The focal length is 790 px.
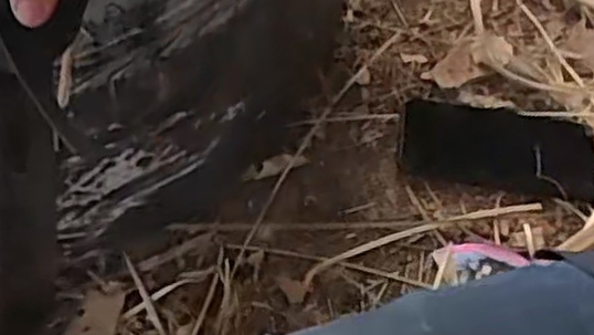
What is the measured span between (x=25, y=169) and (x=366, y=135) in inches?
12.64

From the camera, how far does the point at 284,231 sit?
0.596 metres

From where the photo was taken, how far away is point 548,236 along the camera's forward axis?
619mm

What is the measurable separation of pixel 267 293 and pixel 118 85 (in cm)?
20.9

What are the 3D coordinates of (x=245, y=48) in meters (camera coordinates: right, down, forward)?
(-0.032, -0.074, 0.485)

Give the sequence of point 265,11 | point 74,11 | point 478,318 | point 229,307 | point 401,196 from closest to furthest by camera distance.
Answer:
point 74,11
point 478,318
point 265,11
point 229,307
point 401,196

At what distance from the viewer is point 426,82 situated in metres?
0.692

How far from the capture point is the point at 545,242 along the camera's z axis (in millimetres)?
613

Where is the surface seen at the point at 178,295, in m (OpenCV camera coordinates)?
(-0.085, 0.091, 0.567)

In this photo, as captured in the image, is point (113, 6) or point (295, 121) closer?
point (113, 6)

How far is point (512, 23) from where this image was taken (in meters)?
0.761

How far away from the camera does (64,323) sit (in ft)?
1.858

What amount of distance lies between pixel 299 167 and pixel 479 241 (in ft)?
0.495

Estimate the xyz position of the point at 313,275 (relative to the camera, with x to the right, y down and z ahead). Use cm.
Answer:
(1.1, 7.7, 57.5)

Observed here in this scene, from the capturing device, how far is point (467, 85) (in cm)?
69.2

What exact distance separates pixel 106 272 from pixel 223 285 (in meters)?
0.088

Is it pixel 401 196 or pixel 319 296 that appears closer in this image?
pixel 319 296

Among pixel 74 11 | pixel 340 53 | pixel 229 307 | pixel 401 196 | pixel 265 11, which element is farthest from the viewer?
pixel 340 53

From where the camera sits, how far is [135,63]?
435 millimetres

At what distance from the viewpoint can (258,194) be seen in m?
0.627

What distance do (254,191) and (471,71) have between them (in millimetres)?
227

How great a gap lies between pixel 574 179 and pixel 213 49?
34.7cm

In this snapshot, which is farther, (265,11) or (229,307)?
(229,307)
